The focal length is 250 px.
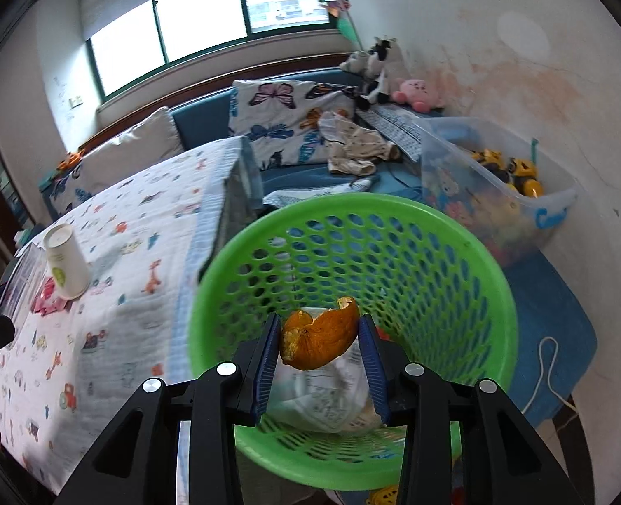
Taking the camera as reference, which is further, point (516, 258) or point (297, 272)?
point (516, 258)

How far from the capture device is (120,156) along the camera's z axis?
931 mm

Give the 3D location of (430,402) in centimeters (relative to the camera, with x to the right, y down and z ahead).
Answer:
(3.5, 4.4, 5.9)

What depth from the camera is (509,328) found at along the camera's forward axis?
14.4 cm

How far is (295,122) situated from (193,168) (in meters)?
0.727

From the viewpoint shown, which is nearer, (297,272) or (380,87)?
(297,272)

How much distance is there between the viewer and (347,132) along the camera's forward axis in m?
0.955

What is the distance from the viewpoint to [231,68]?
4.635ft

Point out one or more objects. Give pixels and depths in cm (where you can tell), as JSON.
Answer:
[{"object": "green mesh basket", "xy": [358, 202]}, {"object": "clear toy bin", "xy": [502, 187]}, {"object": "orange peel", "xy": [316, 340], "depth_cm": 10.8}, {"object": "crumpled white wrapper", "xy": [316, 393]}]

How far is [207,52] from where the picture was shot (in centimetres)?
136.8

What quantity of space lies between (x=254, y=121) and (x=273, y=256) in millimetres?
979

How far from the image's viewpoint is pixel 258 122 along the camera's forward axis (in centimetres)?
102.0

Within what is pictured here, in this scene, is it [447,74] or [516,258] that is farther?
[447,74]

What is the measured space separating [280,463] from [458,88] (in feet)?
3.583

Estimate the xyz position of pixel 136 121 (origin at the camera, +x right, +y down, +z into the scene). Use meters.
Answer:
(-1.153, -0.862, 1.211)

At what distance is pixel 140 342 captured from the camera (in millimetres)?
189

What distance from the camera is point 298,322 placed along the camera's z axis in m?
0.117

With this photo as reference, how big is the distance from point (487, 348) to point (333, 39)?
206.8 cm
